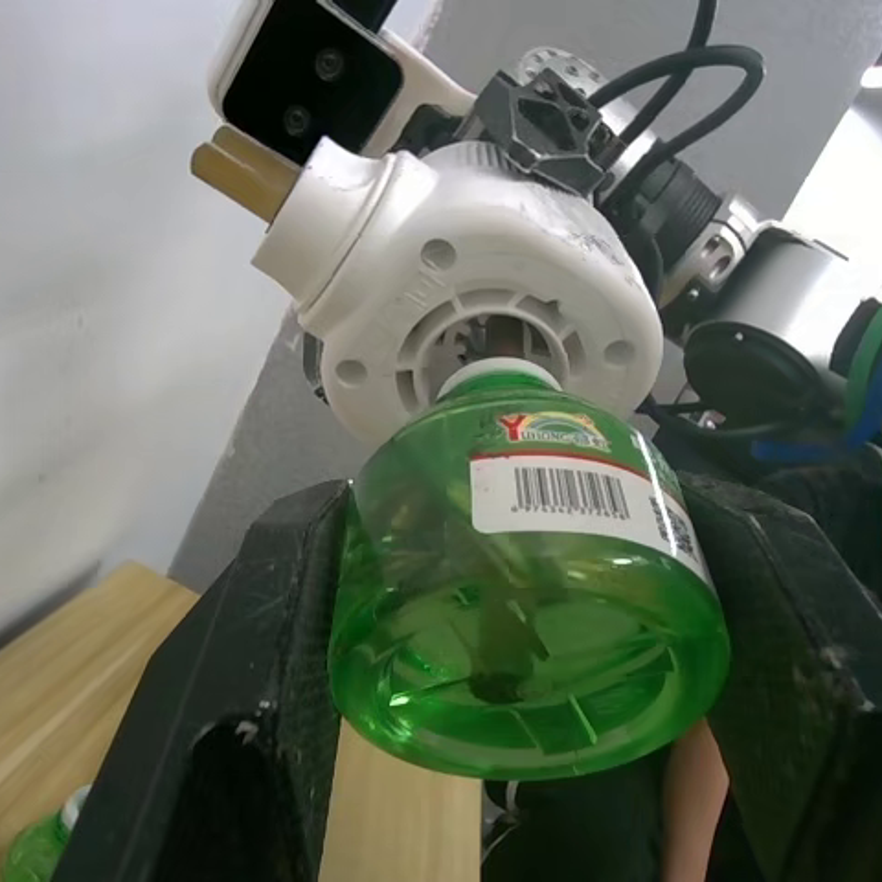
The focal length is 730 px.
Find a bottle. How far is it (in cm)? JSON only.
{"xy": [530, 633], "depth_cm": 7.3}
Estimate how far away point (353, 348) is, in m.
0.125
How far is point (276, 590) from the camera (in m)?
0.071
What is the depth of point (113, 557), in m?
0.602
